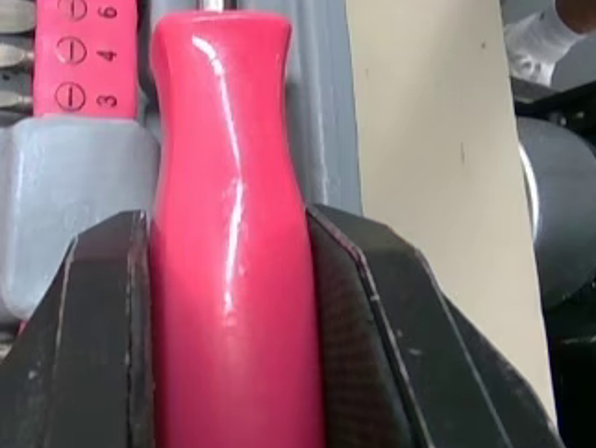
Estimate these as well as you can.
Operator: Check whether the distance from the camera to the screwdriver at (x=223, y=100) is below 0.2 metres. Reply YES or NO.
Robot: YES.
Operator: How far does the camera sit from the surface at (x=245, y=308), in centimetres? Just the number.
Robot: 7.9
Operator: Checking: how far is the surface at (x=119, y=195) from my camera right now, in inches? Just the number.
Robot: 3.7
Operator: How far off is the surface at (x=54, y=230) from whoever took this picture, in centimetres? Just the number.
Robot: 9.0
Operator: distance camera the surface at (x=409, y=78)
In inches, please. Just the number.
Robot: 5.5
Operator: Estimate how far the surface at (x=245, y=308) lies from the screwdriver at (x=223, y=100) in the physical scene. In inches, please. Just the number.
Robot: 1.1
